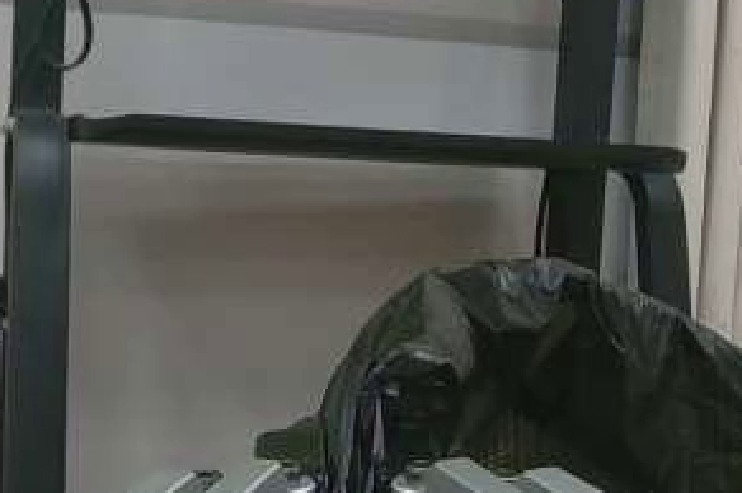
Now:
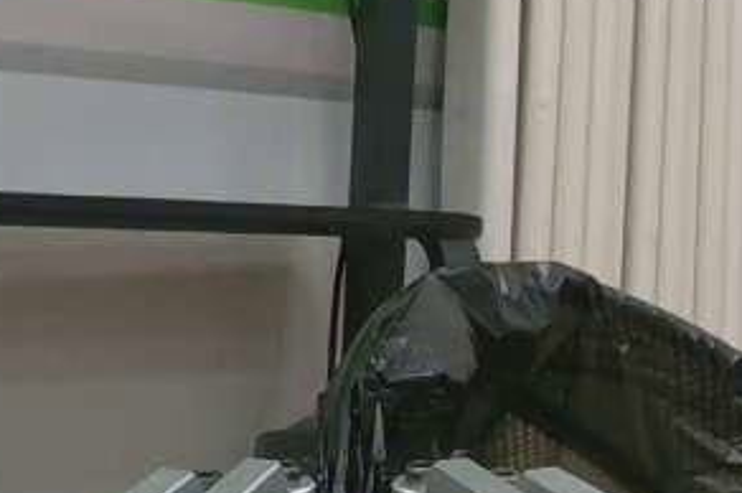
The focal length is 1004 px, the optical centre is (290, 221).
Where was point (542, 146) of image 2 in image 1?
[739, 89]
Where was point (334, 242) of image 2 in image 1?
[538, 174]
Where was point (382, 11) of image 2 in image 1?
out of view
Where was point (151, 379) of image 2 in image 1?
[370, 298]
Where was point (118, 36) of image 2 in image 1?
out of view
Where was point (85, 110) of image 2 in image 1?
[316, 58]
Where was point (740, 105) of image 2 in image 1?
out of view
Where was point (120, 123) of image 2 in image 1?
[347, 70]
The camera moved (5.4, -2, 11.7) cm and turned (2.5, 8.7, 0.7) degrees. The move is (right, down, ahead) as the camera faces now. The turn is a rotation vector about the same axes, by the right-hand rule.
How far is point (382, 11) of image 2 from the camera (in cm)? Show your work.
Match in image 1: out of view, so can't triangulate
Depth ~ 87.2 cm
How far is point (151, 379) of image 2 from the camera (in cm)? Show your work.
Match in image 1: (370, 298)
Lens distortion: small
With the camera's turn undone = (370, 298) rotated by (-2.5, -8.7, -0.7) degrees = (218, 342)
Shift in x = 218 - 151 = 67 px
Pixels from centre = 218 - 290 = -72 px
Depth = (focal length * move right - pixels from centre * move ahead) / shift = (1004 * 5.4 - (-72) * 11.7) / 67 = (5421.6 - (-842.4)) / 67 = 6264 / 67 = 93.5 cm
